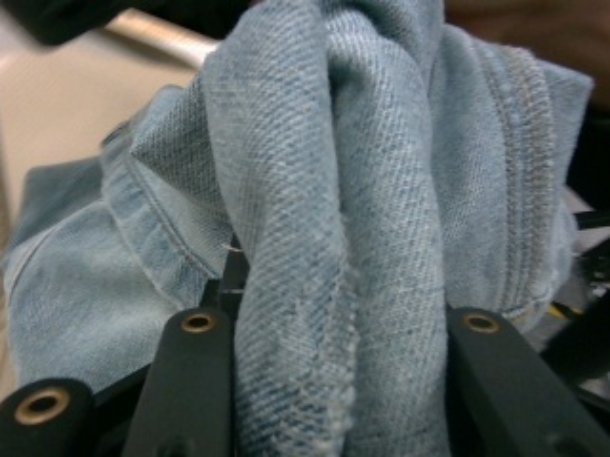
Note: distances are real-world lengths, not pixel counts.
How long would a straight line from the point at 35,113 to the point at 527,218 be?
12.9 inches.
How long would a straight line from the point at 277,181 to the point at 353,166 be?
0.6 inches.
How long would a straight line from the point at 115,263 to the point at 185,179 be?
3.1 inches.
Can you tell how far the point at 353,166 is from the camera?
2.9 inches.
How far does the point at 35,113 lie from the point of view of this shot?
11.6 inches.
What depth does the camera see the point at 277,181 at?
2.7 inches.
